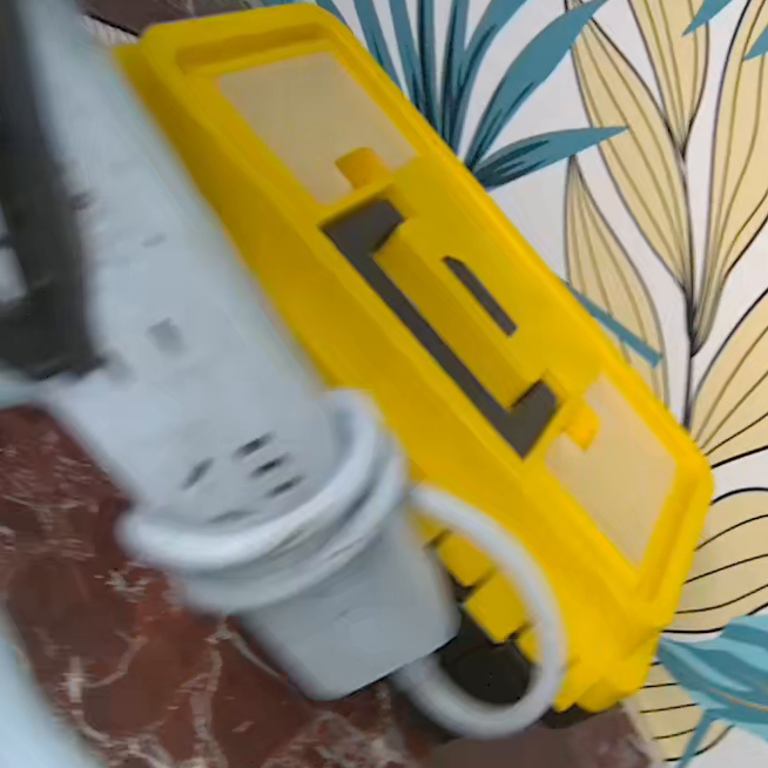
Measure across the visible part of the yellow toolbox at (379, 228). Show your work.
Physical size ~ 33.3 cm
Opposite edges: (226, 14), (663, 626)
Apparent size = sqrt((663 - 226)**2 + (626 - 14)**2) = 752 px
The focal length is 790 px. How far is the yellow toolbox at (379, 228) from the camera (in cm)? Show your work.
Depth = focal length * physical size / apparent size = 790 * 33.3 / 752 = 35.0 cm
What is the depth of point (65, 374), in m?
0.156
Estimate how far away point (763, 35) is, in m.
0.494
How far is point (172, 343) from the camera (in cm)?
16.1
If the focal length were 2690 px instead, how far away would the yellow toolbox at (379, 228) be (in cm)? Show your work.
Depth = focal length * physical size / apparent size = 2690 * 33.3 / 752 = 119.1 cm
